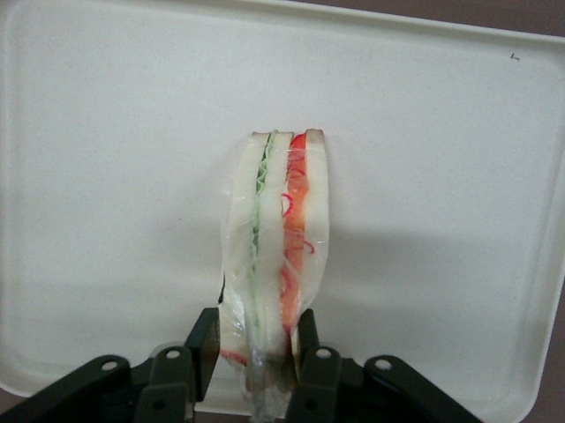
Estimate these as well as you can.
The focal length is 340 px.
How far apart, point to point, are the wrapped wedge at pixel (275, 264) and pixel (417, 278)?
12.7 cm
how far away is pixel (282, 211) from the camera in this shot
15.8 cm
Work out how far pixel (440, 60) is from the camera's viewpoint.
21.5 cm
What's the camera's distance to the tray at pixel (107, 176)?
22.1 cm
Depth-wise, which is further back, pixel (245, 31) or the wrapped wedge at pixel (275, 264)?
pixel (245, 31)
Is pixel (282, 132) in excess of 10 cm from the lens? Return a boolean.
true
